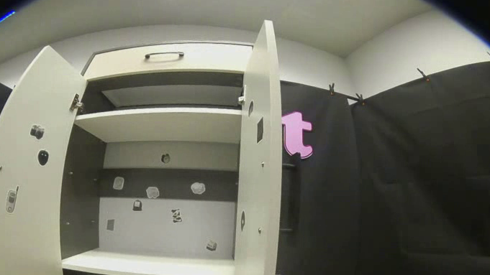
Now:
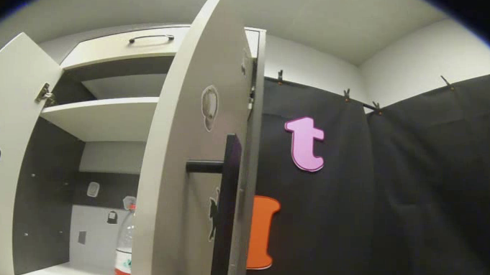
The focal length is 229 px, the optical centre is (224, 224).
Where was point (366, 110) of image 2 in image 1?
[350, 101]
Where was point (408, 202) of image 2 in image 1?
[389, 183]
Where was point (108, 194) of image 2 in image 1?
[131, 186]
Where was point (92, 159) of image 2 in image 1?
[113, 157]
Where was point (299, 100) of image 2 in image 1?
[288, 96]
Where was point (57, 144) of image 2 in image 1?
[85, 145]
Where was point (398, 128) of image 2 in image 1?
[379, 117]
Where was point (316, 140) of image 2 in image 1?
[305, 131]
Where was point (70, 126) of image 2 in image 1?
[96, 130]
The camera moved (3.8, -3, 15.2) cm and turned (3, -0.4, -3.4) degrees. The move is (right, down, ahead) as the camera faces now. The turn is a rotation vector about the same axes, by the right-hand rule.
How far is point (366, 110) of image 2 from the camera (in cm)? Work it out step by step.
Same point in image 1: (350, 101)
Lens distortion: too large to triangulate
Depth by eye ≈ 97.8 cm
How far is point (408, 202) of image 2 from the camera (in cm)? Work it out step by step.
Same point in image 1: (389, 183)
Lens distortion: too large to triangulate
Depth by eye ≈ 75.7 cm
